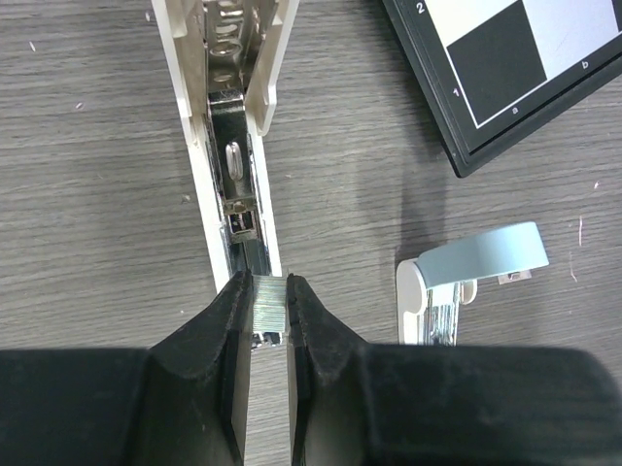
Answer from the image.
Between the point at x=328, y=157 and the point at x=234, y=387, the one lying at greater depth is the point at x=328, y=157.
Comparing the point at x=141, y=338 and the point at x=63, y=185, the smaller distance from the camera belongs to the point at x=63, y=185.
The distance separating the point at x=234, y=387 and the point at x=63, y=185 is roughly 12.4 cm.
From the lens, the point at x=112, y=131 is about 15.9 cm away.
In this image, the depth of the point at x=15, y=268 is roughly 16.1 cm.
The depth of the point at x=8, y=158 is 15.0 cm.
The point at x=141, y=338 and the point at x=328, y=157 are 11.7 cm apart.
